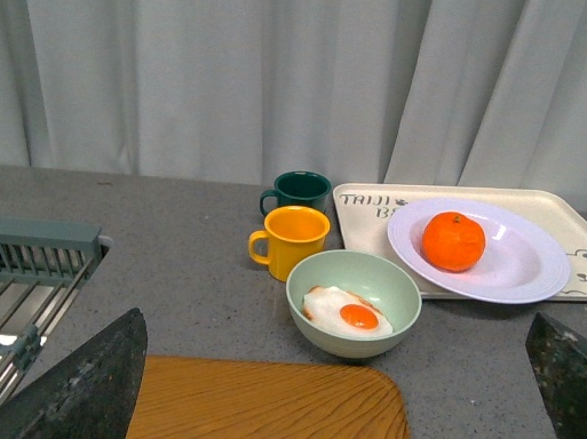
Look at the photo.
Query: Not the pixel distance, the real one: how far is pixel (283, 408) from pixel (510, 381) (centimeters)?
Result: 22.6 centimeters.
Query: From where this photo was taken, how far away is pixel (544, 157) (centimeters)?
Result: 72.4 centimeters.
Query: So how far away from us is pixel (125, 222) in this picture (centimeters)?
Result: 64.9 centimeters.
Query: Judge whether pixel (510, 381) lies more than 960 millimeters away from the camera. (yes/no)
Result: No.
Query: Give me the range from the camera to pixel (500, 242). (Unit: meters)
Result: 0.645 meters.
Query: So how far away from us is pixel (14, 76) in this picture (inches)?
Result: 27.9 inches.
